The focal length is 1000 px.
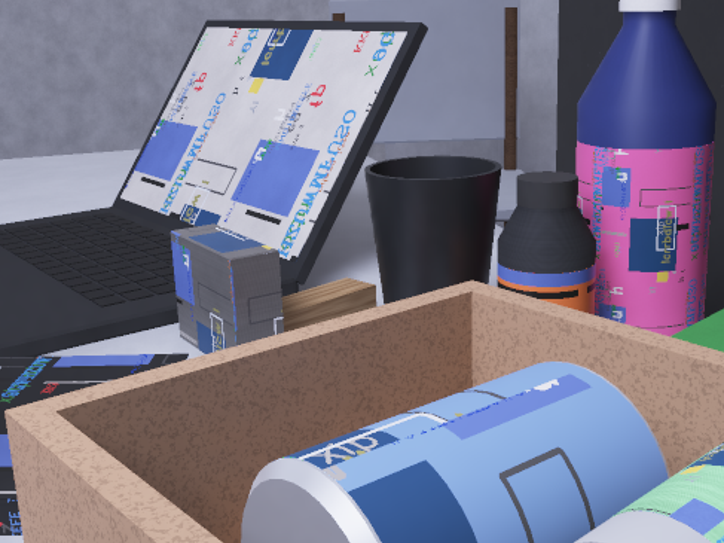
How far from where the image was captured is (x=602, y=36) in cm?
134.2

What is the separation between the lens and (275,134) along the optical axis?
2.495ft

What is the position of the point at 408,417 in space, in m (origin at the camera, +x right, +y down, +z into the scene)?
(0.013, 0.041, 0.281)

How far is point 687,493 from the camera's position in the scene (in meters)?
0.212

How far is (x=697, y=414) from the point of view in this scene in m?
0.333

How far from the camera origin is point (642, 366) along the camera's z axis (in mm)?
348

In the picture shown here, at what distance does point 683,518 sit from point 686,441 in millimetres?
144

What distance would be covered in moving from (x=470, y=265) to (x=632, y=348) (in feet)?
0.606

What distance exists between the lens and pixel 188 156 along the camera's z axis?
84.9cm

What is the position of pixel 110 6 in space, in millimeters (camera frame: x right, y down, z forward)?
(-691, -729, 2759)

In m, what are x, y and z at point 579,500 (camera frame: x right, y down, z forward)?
(0.059, 0.062, 0.269)

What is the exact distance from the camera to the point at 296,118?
0.748m

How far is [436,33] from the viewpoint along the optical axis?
220.5 cm

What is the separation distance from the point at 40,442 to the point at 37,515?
1.21 inches

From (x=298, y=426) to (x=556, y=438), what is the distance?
0.120 metres

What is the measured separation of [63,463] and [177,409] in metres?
0.064

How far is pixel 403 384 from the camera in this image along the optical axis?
15.64 inches
